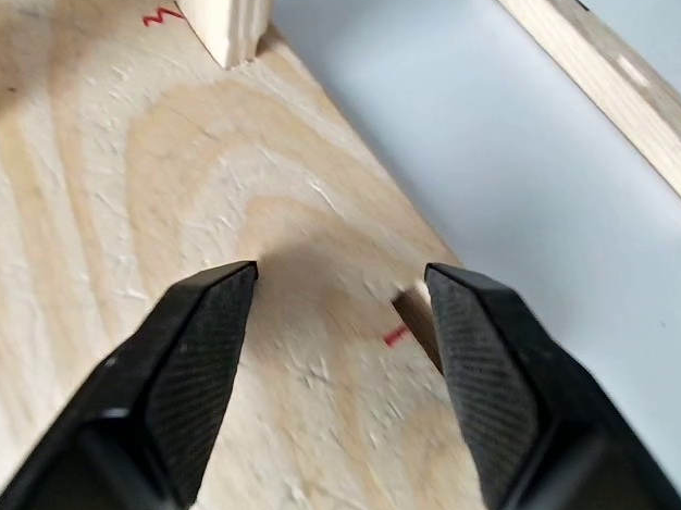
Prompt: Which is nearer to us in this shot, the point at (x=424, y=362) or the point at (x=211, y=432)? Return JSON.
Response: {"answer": "point at (x=211, y=432)"}

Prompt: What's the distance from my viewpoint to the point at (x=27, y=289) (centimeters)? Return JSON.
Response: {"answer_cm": 9}

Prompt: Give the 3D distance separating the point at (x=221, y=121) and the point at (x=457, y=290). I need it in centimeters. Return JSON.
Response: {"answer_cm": 10}

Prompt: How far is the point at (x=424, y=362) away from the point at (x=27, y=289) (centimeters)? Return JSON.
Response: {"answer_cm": 12}

